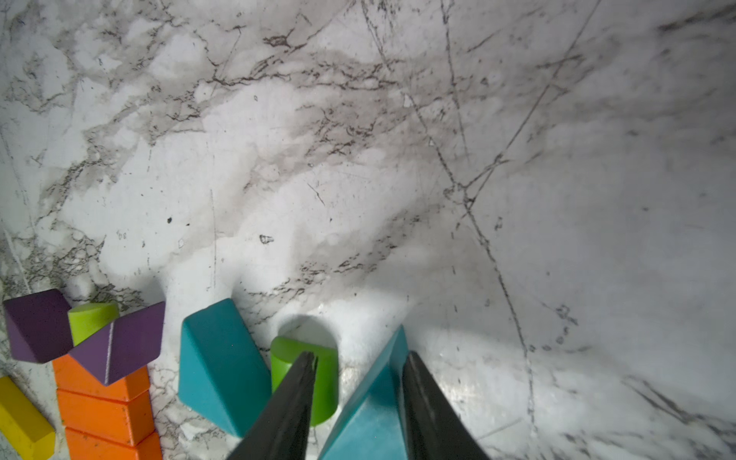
1. If objects were handed over in order from the top of the image to the bottom, which of the green stub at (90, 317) or the orange block at (116, 420) would be handed over first?
The green stub
2. Is the x-value of the green stub larger than that of the teal triangle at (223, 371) in the image?
No
3. If the picture were rotated 90 degrees to the right, would the teal triangle sit above or below the green stub?
Below
